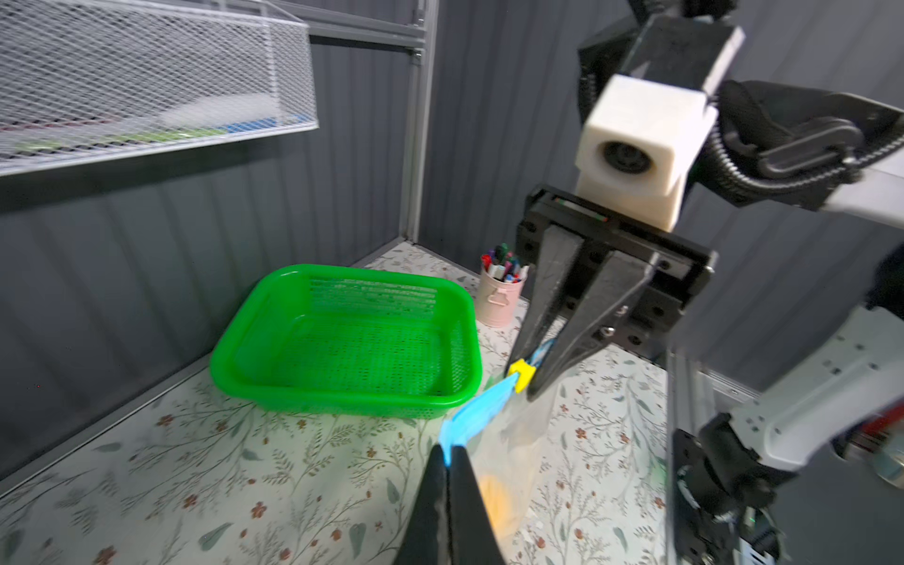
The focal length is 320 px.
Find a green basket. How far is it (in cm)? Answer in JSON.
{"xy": [340, 340], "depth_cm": 59.0}
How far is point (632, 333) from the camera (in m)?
0.17
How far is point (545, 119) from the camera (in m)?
0.65
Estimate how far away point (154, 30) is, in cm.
27.6
